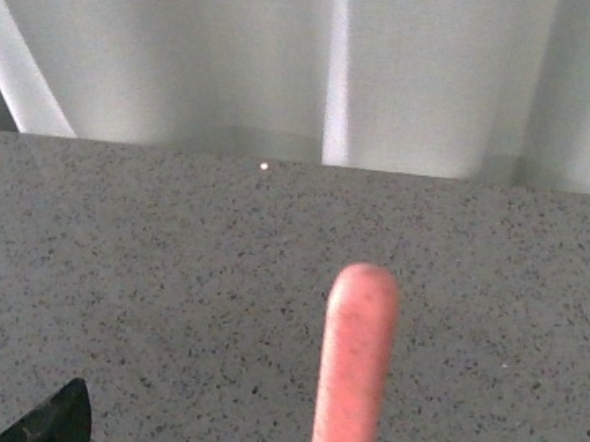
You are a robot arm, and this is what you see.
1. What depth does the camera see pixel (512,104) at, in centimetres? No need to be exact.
about 34 centimetres
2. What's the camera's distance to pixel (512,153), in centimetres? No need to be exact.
about 37 centimetres
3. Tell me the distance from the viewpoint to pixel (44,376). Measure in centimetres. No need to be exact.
about 30 centimetres
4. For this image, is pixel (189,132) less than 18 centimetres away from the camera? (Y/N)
N
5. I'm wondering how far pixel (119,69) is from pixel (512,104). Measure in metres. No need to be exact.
about 0.21 metres
